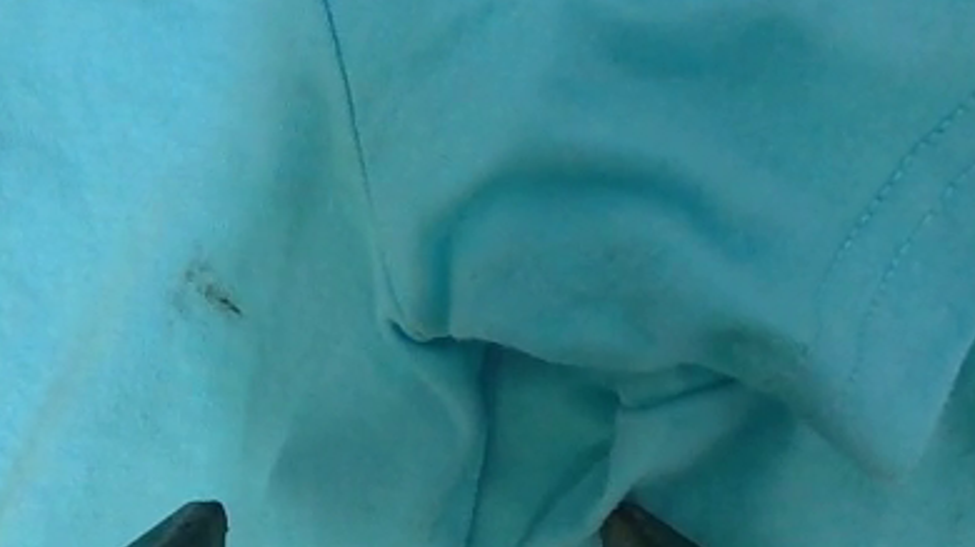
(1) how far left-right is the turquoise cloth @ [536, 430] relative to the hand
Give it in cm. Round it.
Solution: Right by 2cm
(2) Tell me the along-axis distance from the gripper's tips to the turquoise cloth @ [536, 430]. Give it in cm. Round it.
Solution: 1cm
